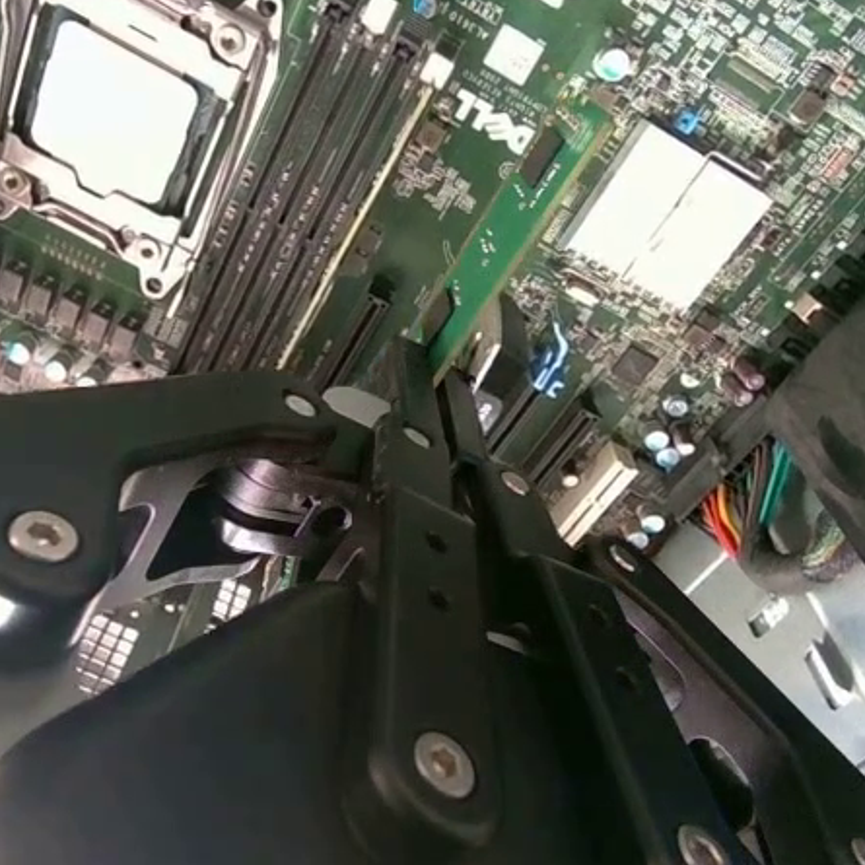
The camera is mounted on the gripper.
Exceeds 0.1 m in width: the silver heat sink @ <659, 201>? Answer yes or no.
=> No.
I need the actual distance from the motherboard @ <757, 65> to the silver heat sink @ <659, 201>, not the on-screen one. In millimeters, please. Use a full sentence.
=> The silver heat sink @ <659, 201> lies at a distance from the motherboard @ <757, 65> of about 43 mm.
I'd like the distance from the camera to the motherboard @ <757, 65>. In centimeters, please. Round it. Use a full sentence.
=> The motherboard @ <757, 65> appears at a camera distance of 21 cm.
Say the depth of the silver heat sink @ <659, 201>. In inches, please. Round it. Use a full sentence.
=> From the viewpoint of this photo, the silver heat sink @ <659, 201> is 9 in away.
